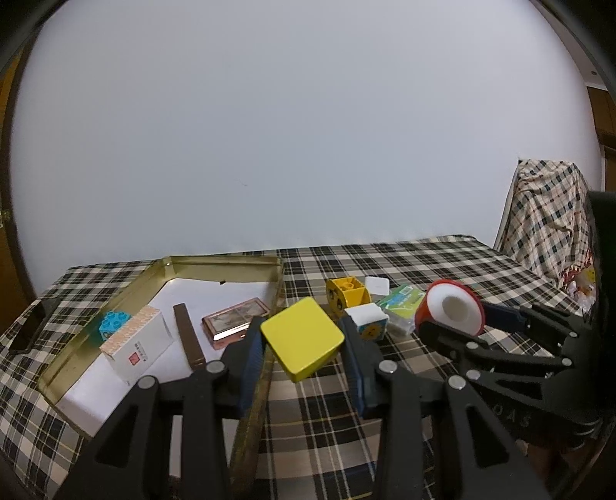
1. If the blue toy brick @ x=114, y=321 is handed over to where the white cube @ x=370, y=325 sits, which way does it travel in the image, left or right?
right
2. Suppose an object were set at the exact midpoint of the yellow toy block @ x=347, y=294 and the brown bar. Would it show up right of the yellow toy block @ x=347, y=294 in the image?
no
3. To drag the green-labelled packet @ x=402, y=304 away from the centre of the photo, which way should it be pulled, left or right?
right
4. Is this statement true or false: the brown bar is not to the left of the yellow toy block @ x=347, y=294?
false
